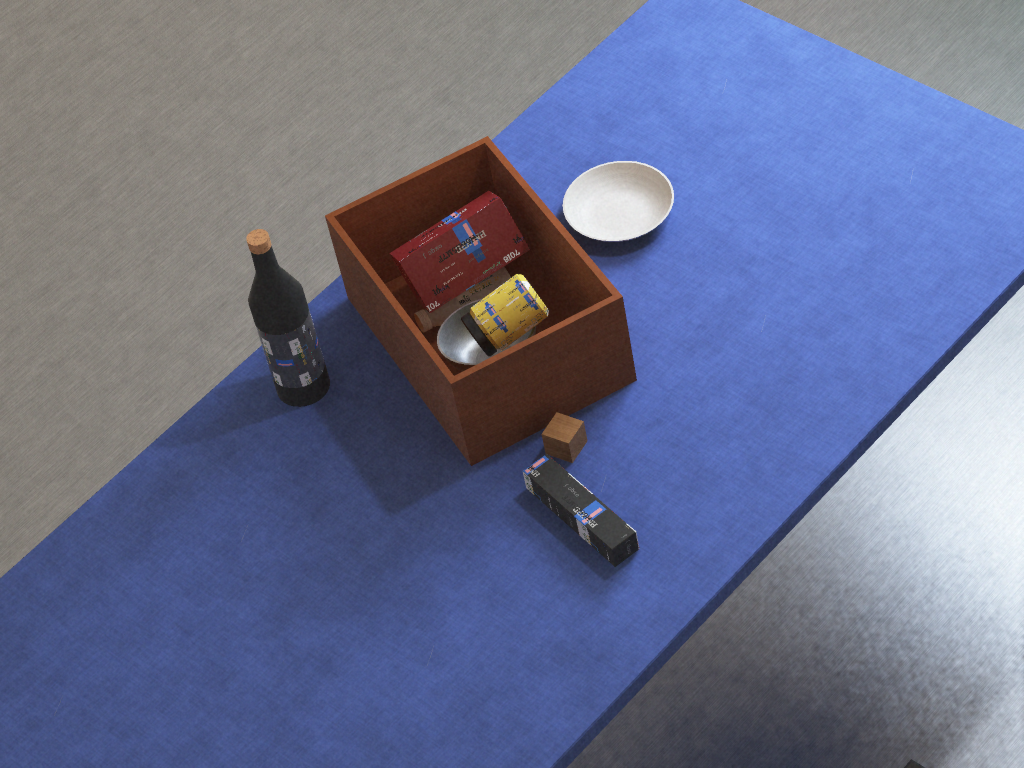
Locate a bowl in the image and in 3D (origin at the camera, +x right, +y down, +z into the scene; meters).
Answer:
[618, 201], at (0.154, -0.265, 3.943)

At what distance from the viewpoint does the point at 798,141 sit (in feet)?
13.046

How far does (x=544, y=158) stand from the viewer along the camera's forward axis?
4.030 meters

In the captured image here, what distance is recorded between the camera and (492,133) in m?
4.996

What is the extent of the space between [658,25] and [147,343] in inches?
45.29

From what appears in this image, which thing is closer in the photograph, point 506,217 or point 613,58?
point 506,217

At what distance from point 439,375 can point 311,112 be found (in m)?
1.633

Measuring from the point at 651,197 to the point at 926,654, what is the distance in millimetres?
819

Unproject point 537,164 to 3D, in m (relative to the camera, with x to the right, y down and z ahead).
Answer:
(0.038, -0.325, 4.024)

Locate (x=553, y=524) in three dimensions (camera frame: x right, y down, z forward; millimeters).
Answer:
(55, 185, 3576)

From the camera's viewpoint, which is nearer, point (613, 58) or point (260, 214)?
point (613, 58)

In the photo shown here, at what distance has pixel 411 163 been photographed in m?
4.975

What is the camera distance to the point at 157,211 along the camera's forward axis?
4.989m

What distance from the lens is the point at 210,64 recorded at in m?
5.236

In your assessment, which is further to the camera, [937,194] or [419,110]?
[419,110]

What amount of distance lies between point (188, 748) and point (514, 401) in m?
0.630

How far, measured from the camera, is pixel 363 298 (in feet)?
12.460

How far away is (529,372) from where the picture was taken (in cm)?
359.7
